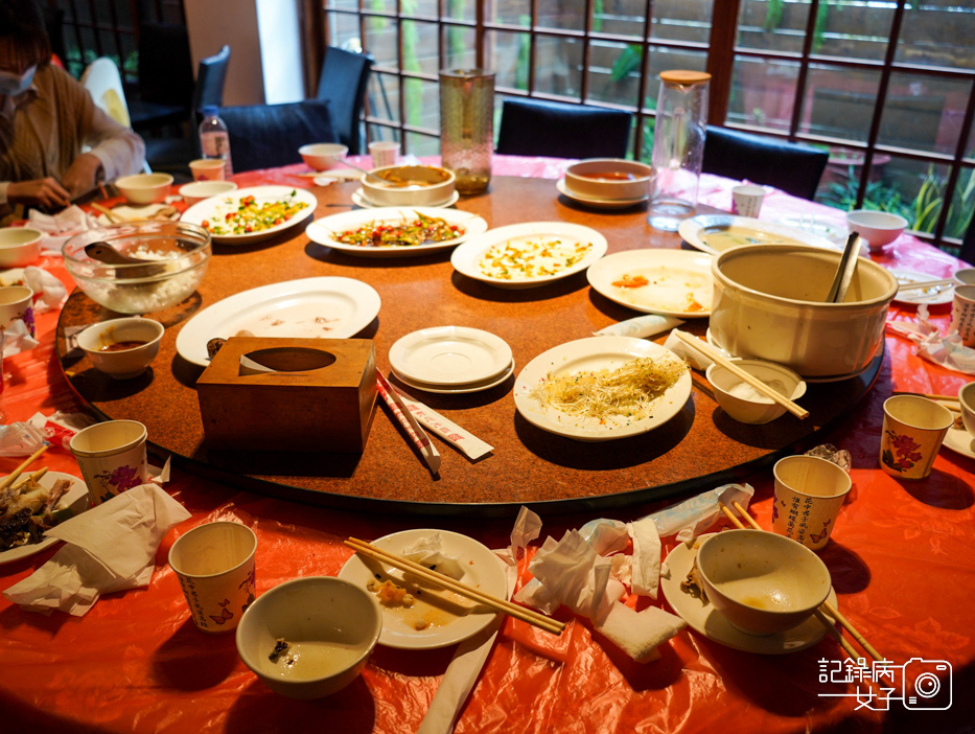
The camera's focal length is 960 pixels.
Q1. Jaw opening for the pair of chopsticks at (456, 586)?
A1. 0.4 inches

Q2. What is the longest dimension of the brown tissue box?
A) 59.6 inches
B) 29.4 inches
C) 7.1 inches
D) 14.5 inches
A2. C

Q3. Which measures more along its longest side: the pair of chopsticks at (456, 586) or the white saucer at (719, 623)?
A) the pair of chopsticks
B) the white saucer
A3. A

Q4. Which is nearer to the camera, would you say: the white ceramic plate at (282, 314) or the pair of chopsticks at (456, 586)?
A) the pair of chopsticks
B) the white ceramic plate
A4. A

